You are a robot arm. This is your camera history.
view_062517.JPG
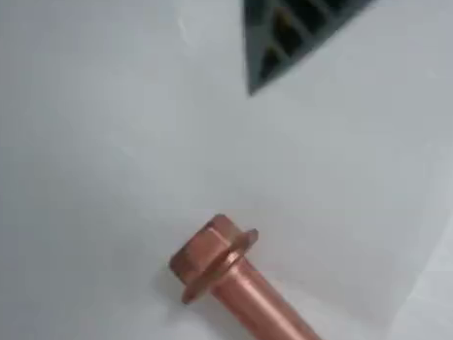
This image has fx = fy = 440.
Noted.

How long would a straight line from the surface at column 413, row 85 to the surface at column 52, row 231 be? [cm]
17.2 cm
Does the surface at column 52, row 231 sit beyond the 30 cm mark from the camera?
no
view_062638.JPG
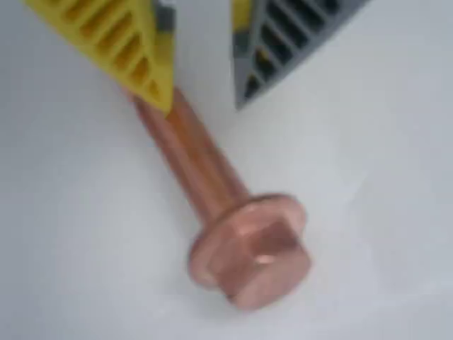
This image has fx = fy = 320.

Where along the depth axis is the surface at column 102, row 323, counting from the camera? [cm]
14.8 cm
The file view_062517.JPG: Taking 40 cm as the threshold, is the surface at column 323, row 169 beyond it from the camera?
no
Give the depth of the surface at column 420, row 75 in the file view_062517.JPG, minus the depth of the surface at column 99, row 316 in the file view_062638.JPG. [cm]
5.1 cm
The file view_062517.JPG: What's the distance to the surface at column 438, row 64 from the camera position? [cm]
19.7 cm
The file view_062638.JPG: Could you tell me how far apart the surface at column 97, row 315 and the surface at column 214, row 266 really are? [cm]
7.6 cm
